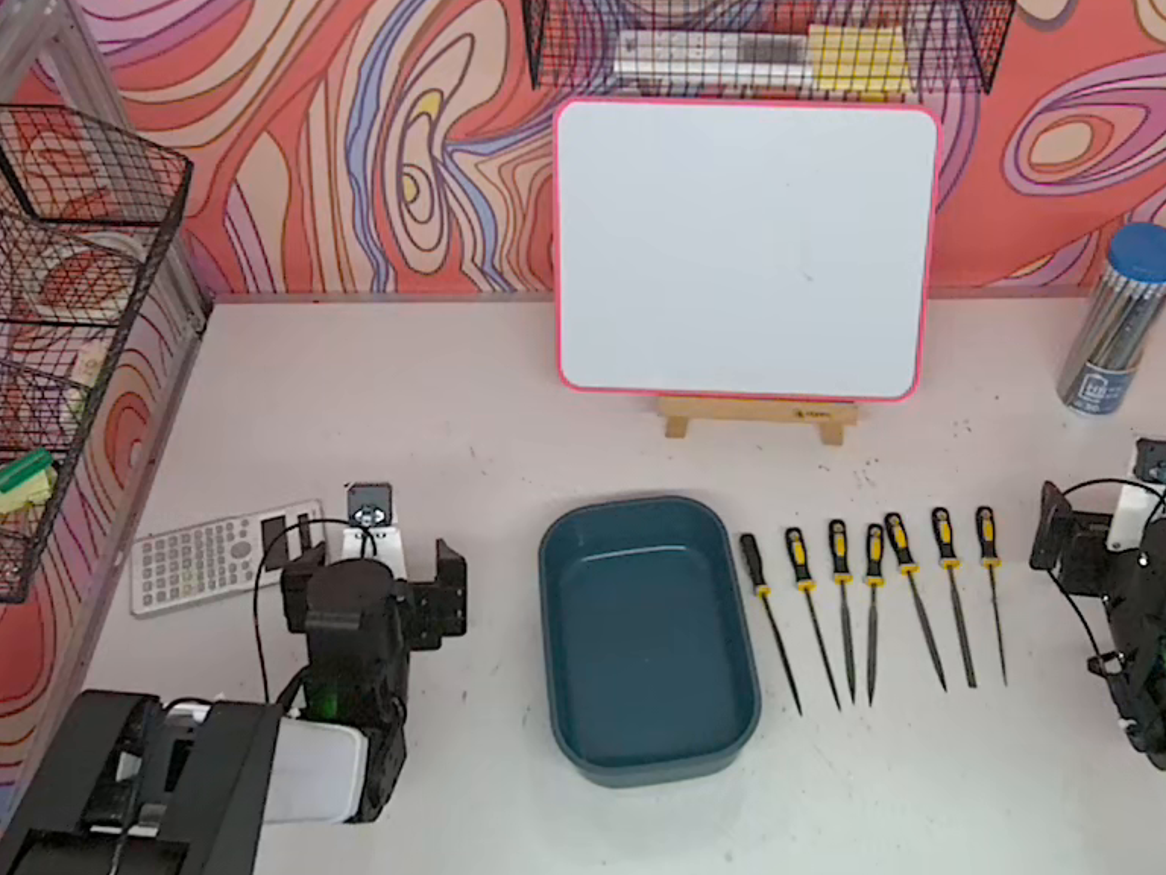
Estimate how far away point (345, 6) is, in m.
1.001
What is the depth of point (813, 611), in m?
0.982
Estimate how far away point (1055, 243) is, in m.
1.226
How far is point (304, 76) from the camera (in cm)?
105.6
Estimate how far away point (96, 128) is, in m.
0.833
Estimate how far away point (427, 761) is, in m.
0.923
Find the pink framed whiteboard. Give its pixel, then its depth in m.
(705, 246), 1.026 m
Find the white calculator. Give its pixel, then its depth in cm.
(189, 562), 99.9 cm
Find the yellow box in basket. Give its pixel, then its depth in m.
(847, 64), 0.838 m
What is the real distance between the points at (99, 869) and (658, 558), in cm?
59.3
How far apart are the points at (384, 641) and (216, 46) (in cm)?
61.0
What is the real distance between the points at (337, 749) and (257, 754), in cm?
16.7
